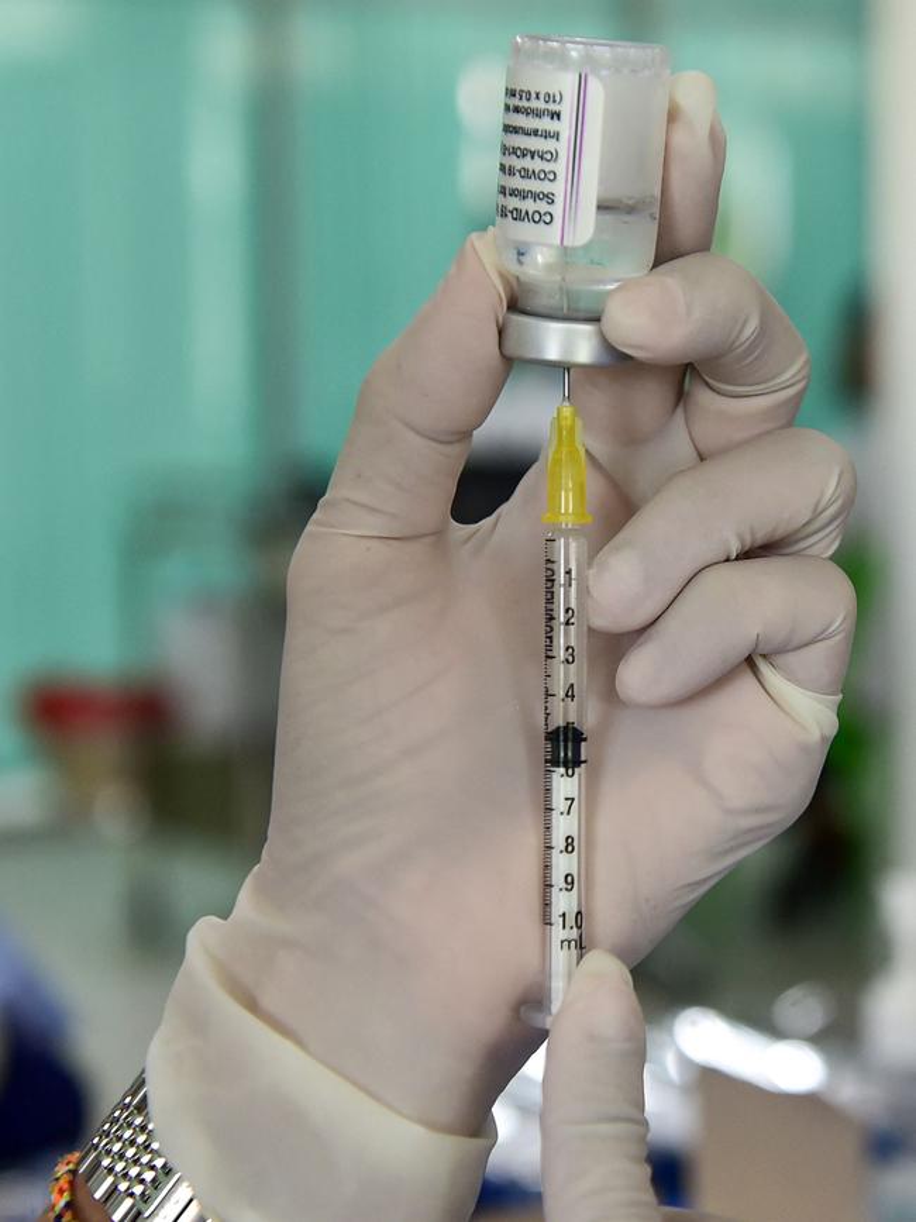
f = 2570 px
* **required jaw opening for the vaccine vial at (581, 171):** 2 centimeters
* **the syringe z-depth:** 41 centimeters
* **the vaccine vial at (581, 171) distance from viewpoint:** 37 centimeters
